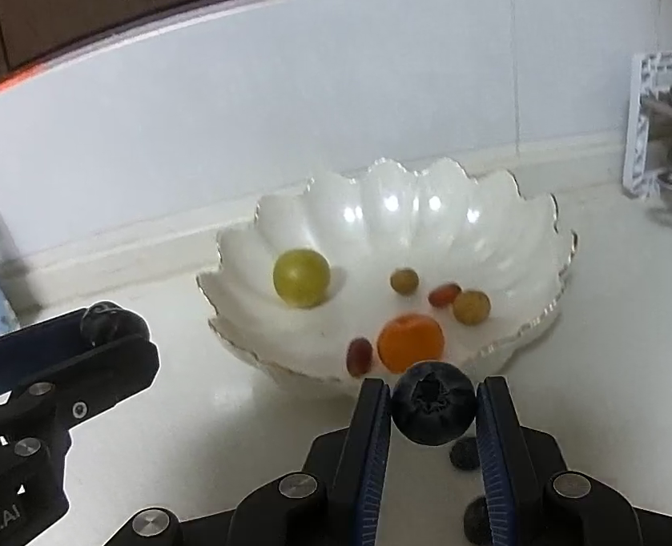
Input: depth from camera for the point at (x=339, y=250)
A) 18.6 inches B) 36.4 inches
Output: A) 18.6 inches
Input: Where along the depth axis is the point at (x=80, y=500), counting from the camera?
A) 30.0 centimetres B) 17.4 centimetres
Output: A) 30.0 centimetres
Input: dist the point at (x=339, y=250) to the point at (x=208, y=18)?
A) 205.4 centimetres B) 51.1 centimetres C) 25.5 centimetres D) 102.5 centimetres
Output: C) 25.5 centimetres
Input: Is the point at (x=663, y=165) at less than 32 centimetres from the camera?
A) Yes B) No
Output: B) No
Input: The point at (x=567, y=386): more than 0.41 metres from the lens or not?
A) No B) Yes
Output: A) No
